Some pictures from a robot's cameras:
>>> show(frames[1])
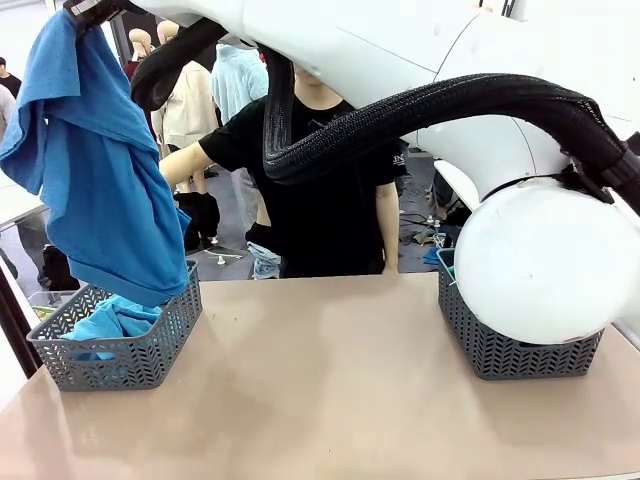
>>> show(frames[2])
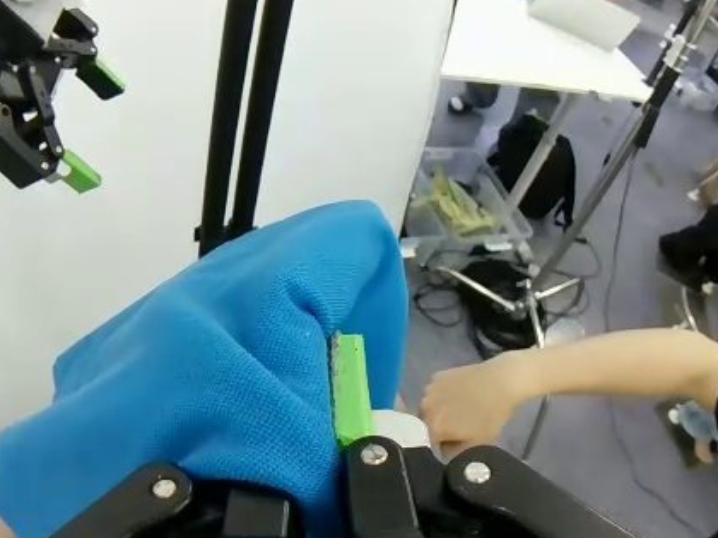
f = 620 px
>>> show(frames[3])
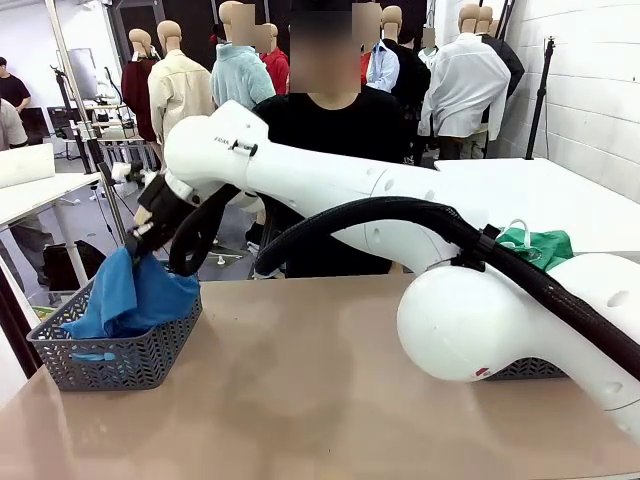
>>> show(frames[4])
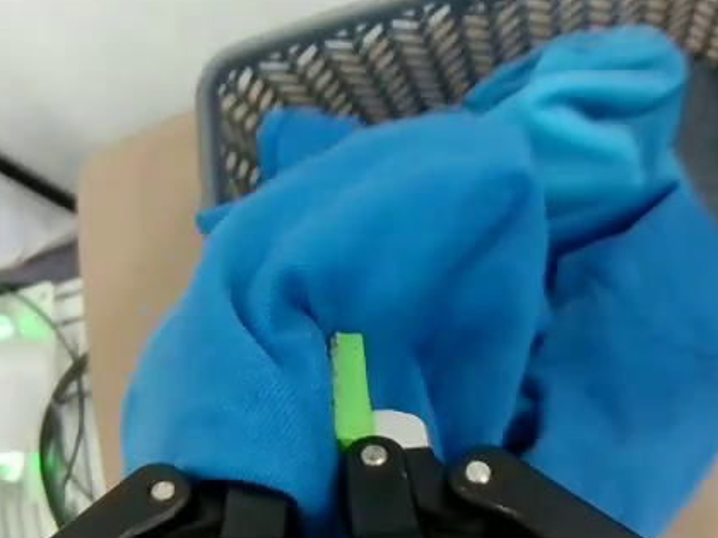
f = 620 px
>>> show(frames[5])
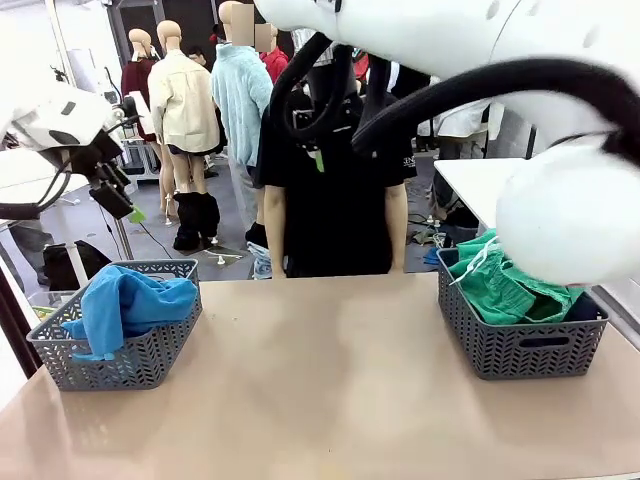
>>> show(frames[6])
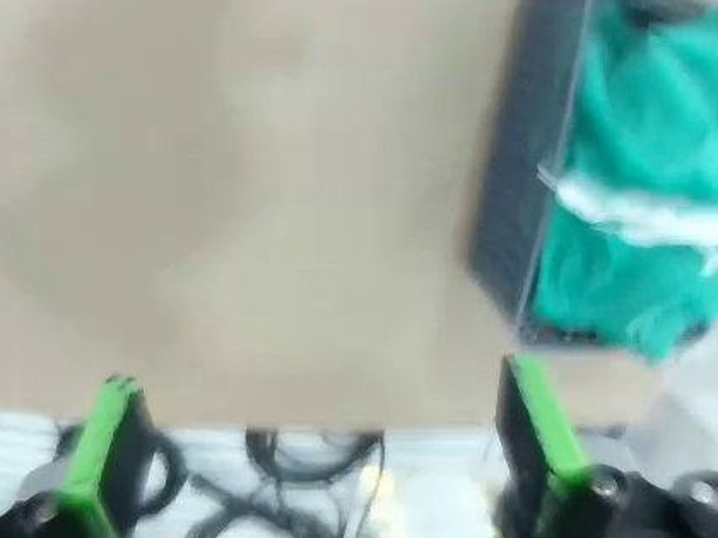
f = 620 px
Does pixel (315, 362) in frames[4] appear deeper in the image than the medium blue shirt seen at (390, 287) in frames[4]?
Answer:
no
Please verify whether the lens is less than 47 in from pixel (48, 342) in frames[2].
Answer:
yes
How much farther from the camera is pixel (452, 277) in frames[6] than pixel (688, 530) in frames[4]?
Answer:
11.3 in
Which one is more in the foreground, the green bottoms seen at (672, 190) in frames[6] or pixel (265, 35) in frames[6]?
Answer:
the green bottoms seen at (672, 190) in frames[6]
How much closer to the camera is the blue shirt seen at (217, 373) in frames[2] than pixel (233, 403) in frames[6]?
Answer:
18.8 in
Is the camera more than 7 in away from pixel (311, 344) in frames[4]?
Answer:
no
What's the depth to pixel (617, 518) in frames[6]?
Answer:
3.3 in
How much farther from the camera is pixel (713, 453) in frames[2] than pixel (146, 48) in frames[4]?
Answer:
50.2 in
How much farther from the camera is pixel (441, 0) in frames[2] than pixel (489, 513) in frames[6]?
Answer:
12.3 in
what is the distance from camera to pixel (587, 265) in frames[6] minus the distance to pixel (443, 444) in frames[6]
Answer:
-16.7 in
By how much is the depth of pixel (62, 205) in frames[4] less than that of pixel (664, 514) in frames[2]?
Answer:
20.7 in
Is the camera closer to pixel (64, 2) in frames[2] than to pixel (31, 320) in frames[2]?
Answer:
yes
